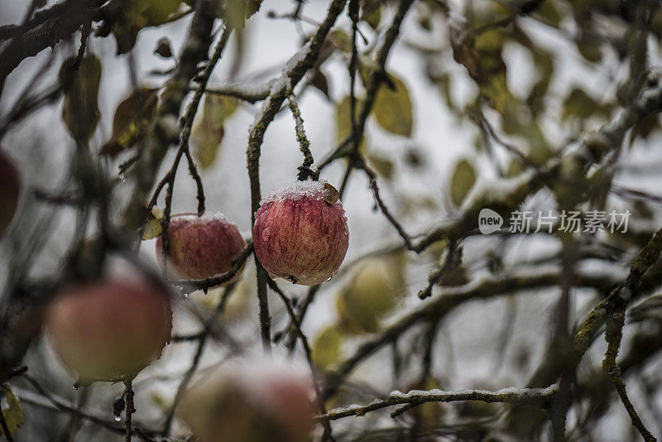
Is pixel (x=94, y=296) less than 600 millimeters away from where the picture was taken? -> yes
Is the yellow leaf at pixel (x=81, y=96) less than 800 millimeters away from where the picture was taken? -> yes
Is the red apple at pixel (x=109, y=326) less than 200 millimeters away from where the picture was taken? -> no
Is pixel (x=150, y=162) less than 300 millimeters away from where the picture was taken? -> no
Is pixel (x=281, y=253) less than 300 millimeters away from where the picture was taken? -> no
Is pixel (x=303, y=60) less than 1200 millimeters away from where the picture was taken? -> yes
